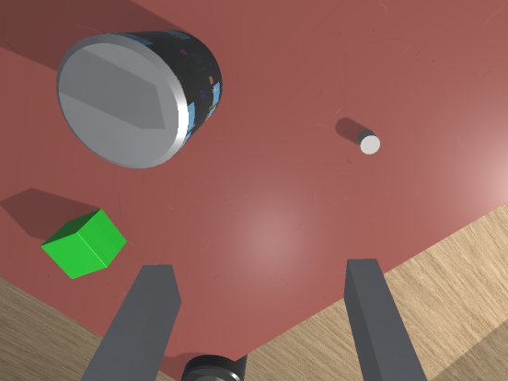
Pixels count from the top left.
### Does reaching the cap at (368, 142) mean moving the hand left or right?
right

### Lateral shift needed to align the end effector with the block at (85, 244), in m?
left by 0.178 metres

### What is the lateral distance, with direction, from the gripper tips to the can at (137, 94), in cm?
left by 6.9 centimetres

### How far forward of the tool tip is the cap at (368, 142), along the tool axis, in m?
about 0.165 metres

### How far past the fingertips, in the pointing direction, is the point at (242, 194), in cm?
about 18.8 centimetres

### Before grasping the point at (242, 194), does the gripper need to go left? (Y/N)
Y

